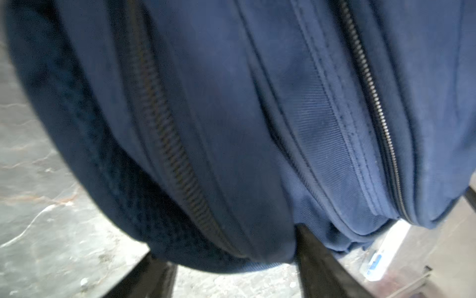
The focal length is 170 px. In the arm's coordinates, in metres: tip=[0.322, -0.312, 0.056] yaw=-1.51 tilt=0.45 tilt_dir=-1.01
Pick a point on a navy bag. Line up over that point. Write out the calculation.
Navy bag: at (316, 147)
Where the gripper would land: (212, 194)
Offset right in the image ≈ 0.039 m
Offset up in the image ≈ 0.050 m
Image right, in the arm's axes = (cos(yaw), sin(yaw)) = (cos(-1.51), sin(-1.51)) = (0.061, -0.998)
Image up, in the arm's axes = (-sin(yaw), cos(yaw)) = (0.998, 0.061)
Move = offset right · image right + offset up · image up = 0.039 · (0.061, -0.998) + 0.050 · (0.998, 0.061) = (0.052, -0.036) m
Target = tip + move = (0.322, -0.312) + (0.052, -0.036) = (0.374, -0.348) m
Length of the move = √(0.052² + (-0.036)²) = 0.063 m
Lined up already (within 0.02 m)? 0.063 ≥ 0.02, so no
